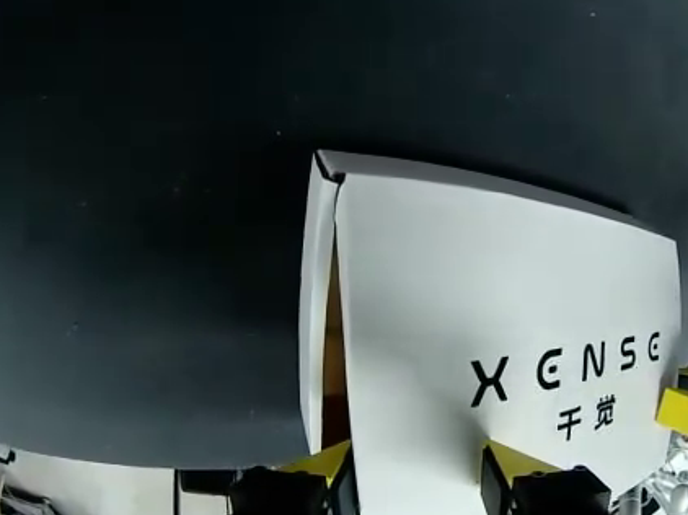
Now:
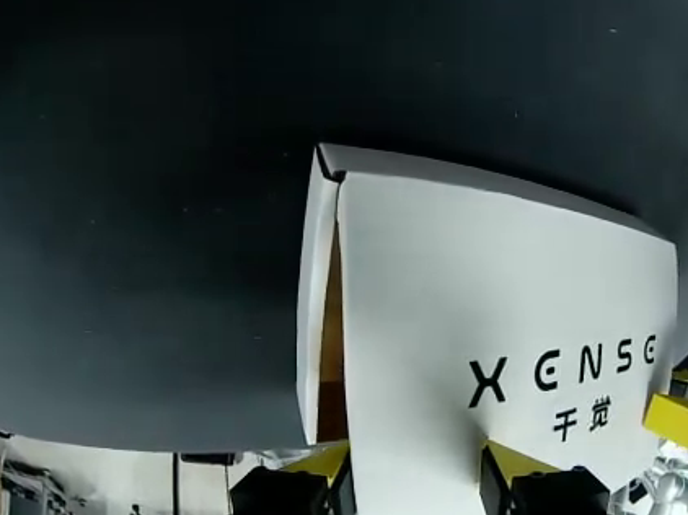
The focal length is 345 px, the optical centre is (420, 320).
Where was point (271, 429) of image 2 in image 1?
[273, 442]
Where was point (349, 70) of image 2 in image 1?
[347, 74]
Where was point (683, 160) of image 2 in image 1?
[673, 158]
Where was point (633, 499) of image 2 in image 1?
[646, 514]
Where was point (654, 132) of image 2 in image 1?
[642, 130]
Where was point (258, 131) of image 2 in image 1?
[260, 132]
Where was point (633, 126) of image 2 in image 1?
[621, 124]
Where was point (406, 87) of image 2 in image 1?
[401, 89]
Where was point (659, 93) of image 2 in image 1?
[643, 91]
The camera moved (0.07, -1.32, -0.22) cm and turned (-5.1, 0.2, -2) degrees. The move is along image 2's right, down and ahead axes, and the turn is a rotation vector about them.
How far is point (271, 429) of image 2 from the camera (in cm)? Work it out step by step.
Same point in image 1: (273, 442)
Lens distortion: too large to triangulate
Depth by eye ≈ 22.1 cm
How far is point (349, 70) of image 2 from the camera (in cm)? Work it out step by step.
Same point in image 1: (347, 74)
Lens distortion: too large to triangulate
Depth by eye ≈ 9.3 cm
